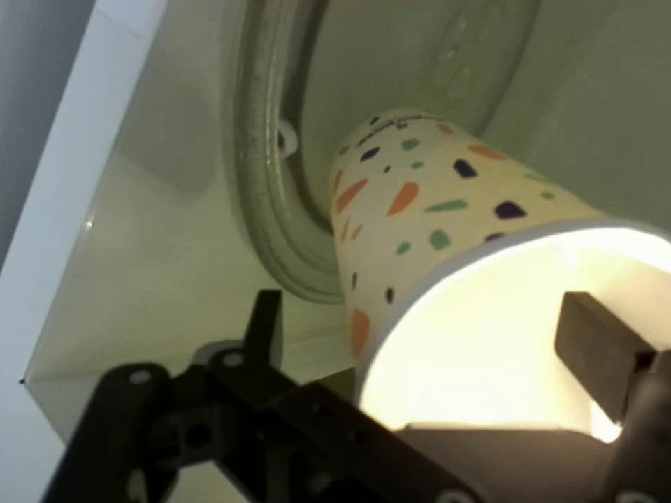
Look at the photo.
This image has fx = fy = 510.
How far is point column 117, row 483 to the turntable at column 258, row 179? Roughly is fine. Reply in plain English.
About 117 mm apart.

Tell me the distance between the camera and point column 598, row 383. Roughly is fine. Reply in plain English.
That's 138 mm.

Please compute the straight-line distance between point column 128, row 69 and point column 190, row 234. Roughly is fine. Reply in plain English.
The distance is about 60 mm.

Need depth of the turntable at column 258, row 179 from the camera. Roughly is fine. Reply in plain English.
I'd estimate 178 mm.

Between point column 117, row 483 and point column 190, row 234, which is at greater depth? Reply in plain English.
The farther one is point column 190, row 234.

From the camera, how far is point column 293, row 31? Roughly is fine. Reply in plain English.
Estimated at 159 mm.

